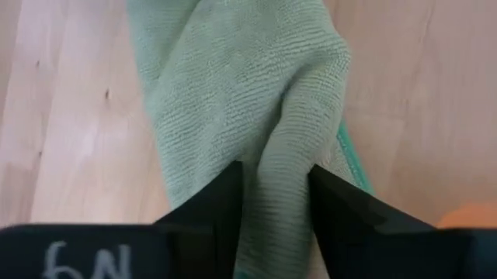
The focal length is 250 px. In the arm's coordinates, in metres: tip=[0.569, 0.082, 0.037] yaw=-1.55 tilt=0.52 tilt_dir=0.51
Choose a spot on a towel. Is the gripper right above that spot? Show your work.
Towel: at (287, 139)
Going straight down, the gripper lands at: (271, 181)
Error right in the image ~ 0.008 m
Error up in the image ~ 0.017 m
Image right, in the arm's axes = (cos(yaw), sin(yaw)) = (cos(-1.55), sin(-1.55)) = (0.021, -1.000)
Image up, in the arm's axes = (-sin(yaw), cos(yaw)) = (1.000, 0.021)
Move = error right * image right + error up * image up = 0.008 * (0.021, -1.000) + 0.017 * (1.000, 0.021) = (0.017, -0.008) m
Target = tip + move = (0.569, 0.082) + (0.017, -0.008) = (0.586, 0.074) m
Distance to move = sqrt(0.017**2 + (-0.008)**2) = 0.019 m
Lined up (within 0.02 m)? 0.019 < 0.02, so yes
